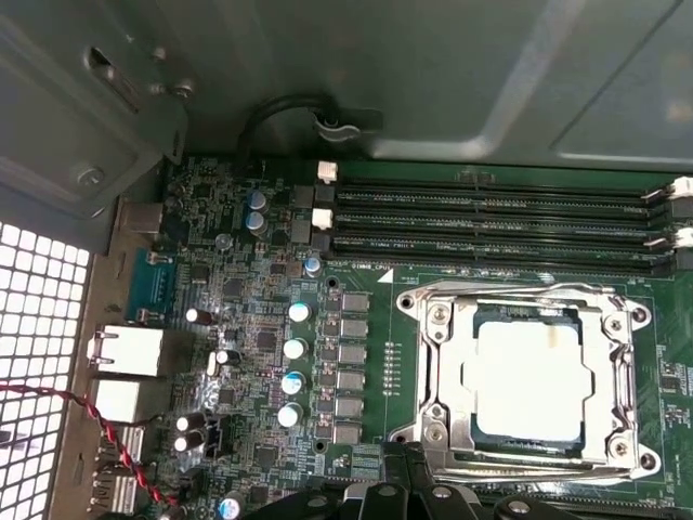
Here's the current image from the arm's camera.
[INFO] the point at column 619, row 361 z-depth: 16.5 centimetres
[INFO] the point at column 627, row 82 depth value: 13.2 centimetres
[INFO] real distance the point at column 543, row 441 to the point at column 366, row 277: 9.2 centimetres
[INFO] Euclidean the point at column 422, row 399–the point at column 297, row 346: 5.4 centimetres
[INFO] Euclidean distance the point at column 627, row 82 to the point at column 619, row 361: 10.1 centimetres
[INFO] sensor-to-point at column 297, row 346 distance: 17.3 centimetres
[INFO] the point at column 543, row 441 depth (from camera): 16.1 centimetres
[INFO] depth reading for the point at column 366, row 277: 18.4 centimetres
